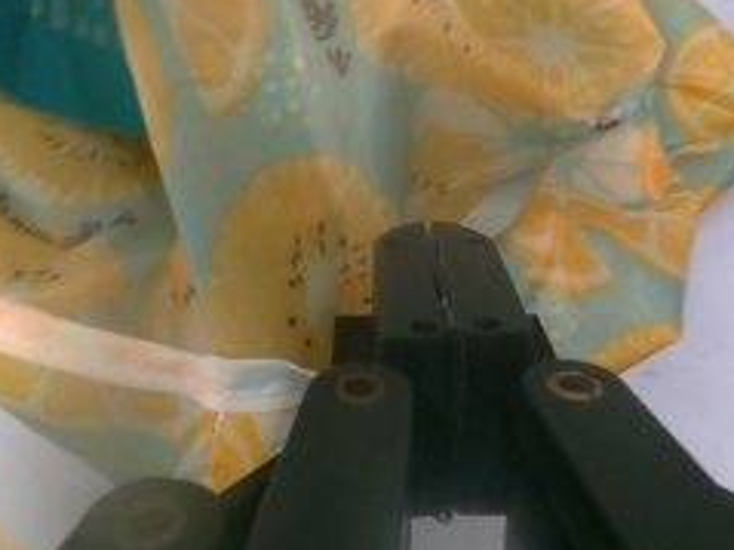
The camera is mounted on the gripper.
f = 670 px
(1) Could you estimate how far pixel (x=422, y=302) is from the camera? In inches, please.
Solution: 3.5 in.
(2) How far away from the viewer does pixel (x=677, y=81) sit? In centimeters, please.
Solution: 21.4 cm.
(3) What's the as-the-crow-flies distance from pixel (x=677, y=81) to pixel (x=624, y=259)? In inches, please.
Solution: 2.7 in.
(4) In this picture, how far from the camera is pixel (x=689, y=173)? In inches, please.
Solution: 8.5 in.
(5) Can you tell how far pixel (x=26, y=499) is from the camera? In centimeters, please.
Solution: 27.6 cm.
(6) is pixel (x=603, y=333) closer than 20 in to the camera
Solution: Yes.
